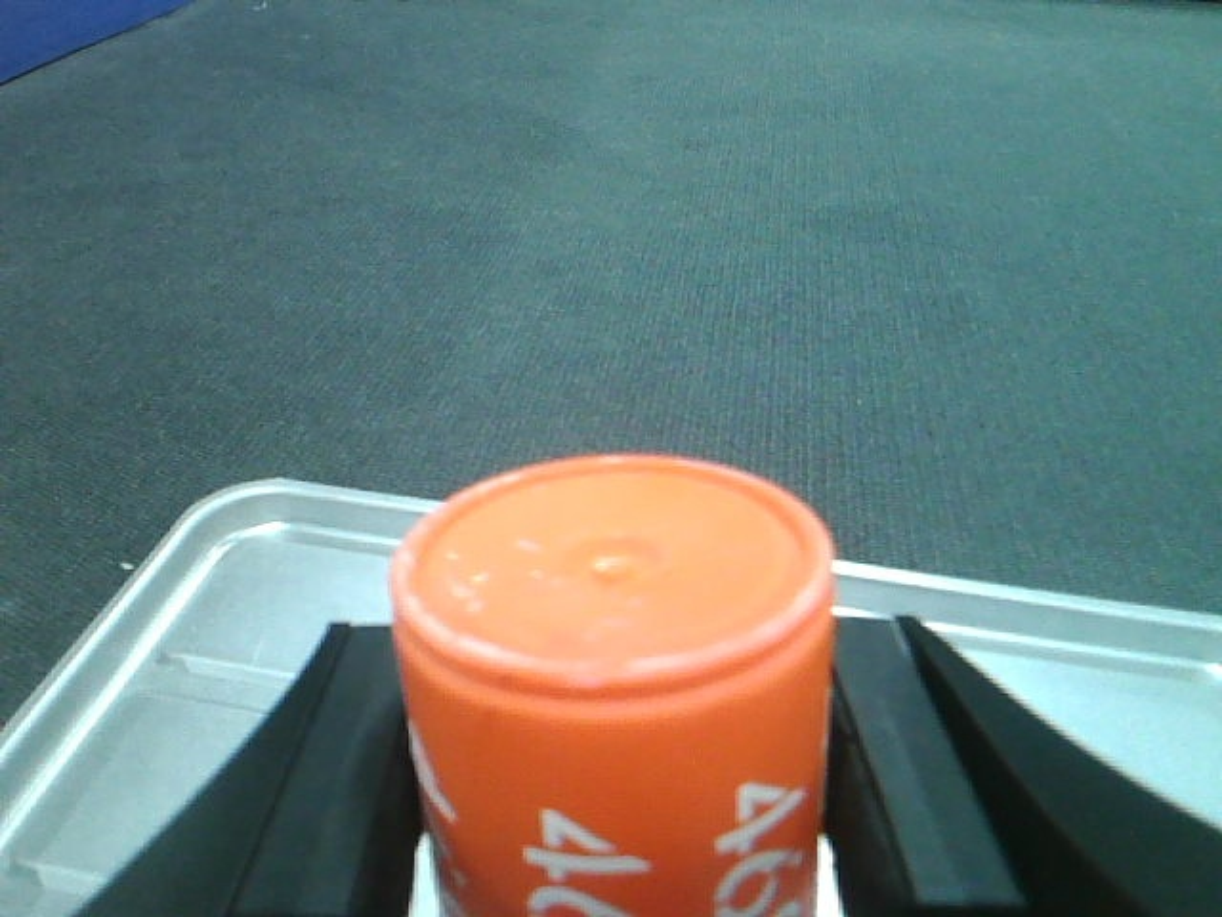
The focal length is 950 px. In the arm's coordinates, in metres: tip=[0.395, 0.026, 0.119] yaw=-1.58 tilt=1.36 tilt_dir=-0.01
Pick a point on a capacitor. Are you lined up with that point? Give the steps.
Capacitor: pixel (611, 633)
Spot straight below the gripper: (610, 661)
Gap right in the picture ≈ -0.002 m
Gap up in the picture ≈ -0.029 m (measured in the arm's xy plane; from this camera angle, the point appears above the landing spot)
Picture right, in the arm's axes = (cos(yaw), sin(yaw)) = (cos(-1.58), sin(-1.58)) = (-0.009, -1.000)
Picture up, in the arm's axes = (-sin(yaw), cos(yaw)) = (1.000, -0.009)
Move = gap right × picture right + gap up × picture up = -0.002 × (-0.009, -1.000) + (-0.029) × (1.000, -0.009) = (-0.029, 0.002) m
Goal = tip + move = (0.395, 0.026) + (-0.029, 0.002) = (0.366, 0.028) m
Distance to move = √((-0.029)² + 0.002²) = 0.029 m
Lined up (within 0.02 m)? 0.029 ≥ 0.02, so no
